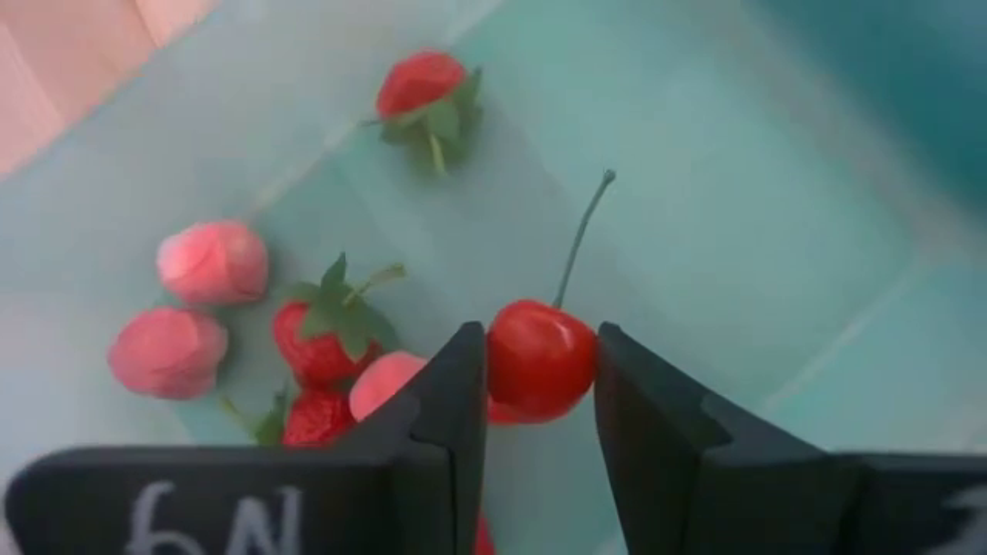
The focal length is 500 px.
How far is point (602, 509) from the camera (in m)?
0.16
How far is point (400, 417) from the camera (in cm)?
6.7
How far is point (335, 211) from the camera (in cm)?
18.5
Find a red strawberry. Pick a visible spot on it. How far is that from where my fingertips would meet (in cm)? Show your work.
Where the fingertips would meet: pixel (542, 361), depth ≈ 10.9 cm
Red strawberry: pixel (320, 418), depth ≈ 14.6 cm
Forward = object depth − fingertip depth = 14.6 − 10.9 = 3.7 cm
Right of the fingertips ≈ -6.1 cm
Down from the fingertips ≈ 2.3 cm
Straight-line distance = √(forward² + right² + down²) = √(3.7² + (-6.1)² + 2.3²) = 7.5 cm
